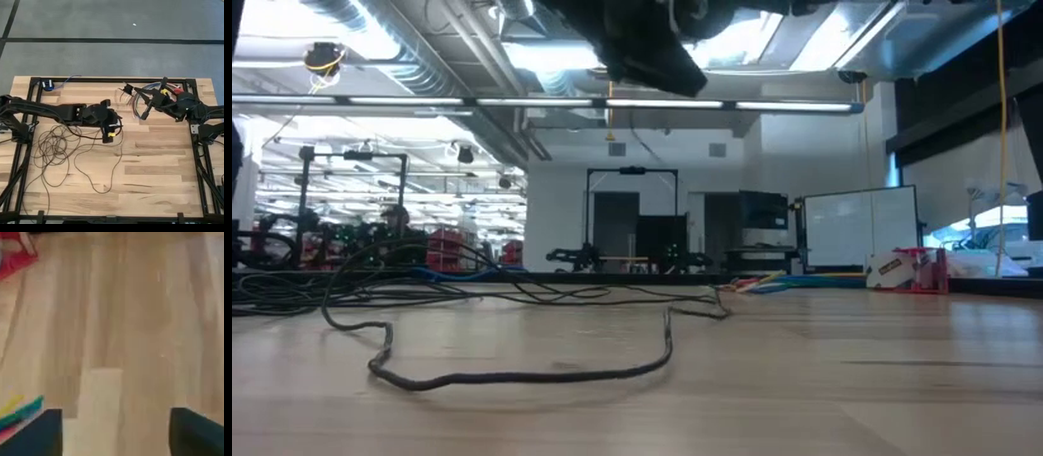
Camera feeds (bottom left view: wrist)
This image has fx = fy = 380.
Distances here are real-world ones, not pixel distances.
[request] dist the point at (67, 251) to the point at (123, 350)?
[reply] 17.5 cm.
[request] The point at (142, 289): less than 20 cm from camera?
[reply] Nope.
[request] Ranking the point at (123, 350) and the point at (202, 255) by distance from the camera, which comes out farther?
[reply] The point at (202, 255).
